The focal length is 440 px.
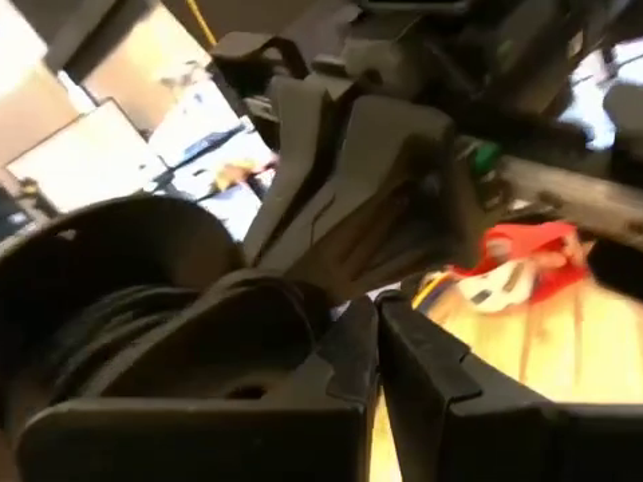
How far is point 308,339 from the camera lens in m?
0.123

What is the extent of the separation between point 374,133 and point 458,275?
0.373m

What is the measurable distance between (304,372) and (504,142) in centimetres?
8.6

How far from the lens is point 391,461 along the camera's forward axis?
0.378m

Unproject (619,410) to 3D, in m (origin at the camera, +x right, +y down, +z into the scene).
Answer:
(0.024, 0.013, 0.033)

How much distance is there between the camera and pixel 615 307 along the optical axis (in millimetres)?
378

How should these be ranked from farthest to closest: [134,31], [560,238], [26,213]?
[134,31], [26,213], [560,238]

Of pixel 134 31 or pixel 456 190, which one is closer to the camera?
pixel 456 190

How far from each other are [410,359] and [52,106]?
4826 millimetres

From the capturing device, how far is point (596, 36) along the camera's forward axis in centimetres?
14.5

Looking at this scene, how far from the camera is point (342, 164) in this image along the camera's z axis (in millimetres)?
120

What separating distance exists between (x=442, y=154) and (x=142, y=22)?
4243mm

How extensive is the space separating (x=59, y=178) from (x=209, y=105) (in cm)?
141.5

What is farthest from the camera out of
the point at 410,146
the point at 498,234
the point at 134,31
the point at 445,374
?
the point at 134,31

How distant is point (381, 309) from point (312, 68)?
93 millimetres

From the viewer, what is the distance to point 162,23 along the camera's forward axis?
3591 millimetres

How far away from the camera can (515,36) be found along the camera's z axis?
12.2 centimetres

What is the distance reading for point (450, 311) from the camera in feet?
1.625

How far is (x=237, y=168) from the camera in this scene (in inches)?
89.23

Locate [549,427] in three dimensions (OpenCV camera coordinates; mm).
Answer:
(18, 15, 34)

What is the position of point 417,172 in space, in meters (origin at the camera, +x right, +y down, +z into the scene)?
(0.026, -0.019, 0.117)

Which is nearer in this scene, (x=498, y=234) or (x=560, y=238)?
(x=560, y=238)
